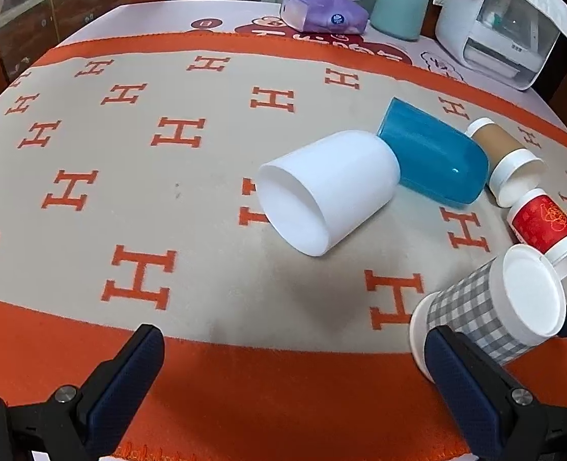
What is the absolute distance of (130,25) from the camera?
1.445 feet

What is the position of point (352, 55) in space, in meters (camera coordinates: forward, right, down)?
(0.422, 0.104, -0.271)

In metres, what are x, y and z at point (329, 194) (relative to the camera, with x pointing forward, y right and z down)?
(0.174, 0.025, -0.020)

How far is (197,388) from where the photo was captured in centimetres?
15.2

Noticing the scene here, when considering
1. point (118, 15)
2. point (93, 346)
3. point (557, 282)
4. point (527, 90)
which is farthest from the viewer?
point (527, 90)

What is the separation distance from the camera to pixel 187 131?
0.269m

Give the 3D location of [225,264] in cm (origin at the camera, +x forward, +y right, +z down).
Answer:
(19.9, -3.7, 2.2)

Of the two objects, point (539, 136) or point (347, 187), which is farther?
point (539, 136)

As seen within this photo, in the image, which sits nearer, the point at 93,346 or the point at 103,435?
the point at 103,435

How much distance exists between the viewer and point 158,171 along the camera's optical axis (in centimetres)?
23.7

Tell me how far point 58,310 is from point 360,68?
44.8cm

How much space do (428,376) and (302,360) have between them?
8.2 cm

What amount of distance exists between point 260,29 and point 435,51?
0.383 m

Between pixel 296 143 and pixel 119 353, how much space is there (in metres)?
0.234

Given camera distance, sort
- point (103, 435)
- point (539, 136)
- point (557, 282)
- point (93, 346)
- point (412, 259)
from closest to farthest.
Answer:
1. point (103, 435)
2. point (557, 282)
3. point (93, 346)
4. point (412, 259)
5. point (539, 136)

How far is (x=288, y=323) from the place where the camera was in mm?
182

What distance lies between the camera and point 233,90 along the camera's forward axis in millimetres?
318

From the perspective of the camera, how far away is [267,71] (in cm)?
35.3

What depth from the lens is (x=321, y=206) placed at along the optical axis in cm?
17.0

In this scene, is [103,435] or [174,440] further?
[174,440]

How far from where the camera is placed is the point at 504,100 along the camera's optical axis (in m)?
0.462

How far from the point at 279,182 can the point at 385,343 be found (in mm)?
121

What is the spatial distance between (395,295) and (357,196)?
73 mm
